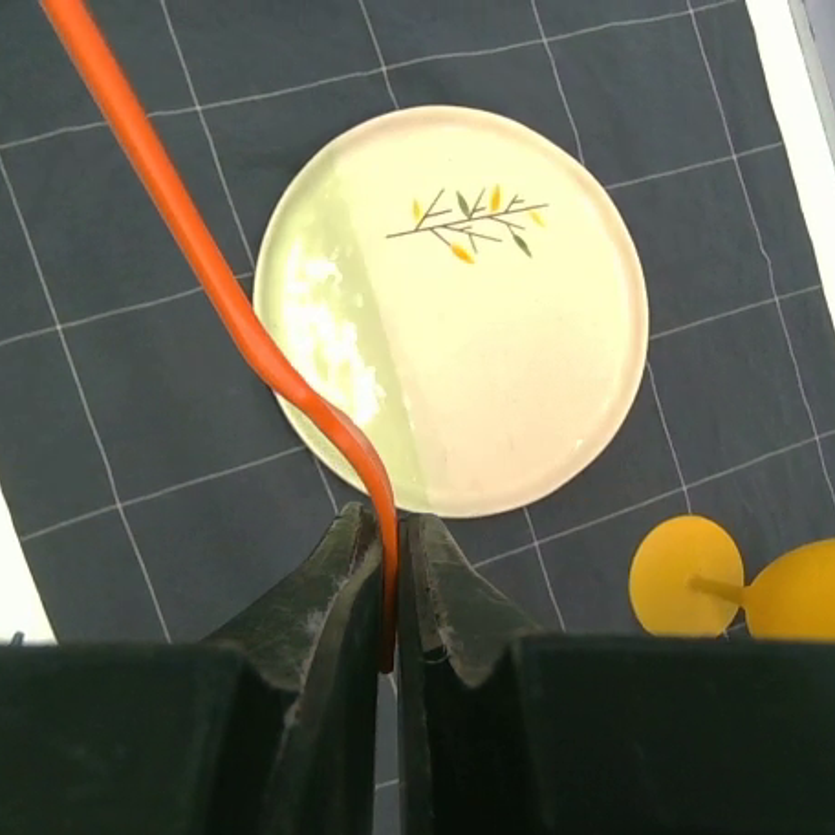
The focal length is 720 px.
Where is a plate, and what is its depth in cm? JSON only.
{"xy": [451, 282], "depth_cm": 37.3}
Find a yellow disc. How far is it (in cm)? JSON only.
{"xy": [687, 563], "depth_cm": 40.6}
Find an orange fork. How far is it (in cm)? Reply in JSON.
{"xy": [75, 28], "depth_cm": 12.0}
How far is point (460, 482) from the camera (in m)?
0.37
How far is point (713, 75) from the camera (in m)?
0.42
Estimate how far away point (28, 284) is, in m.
0.33
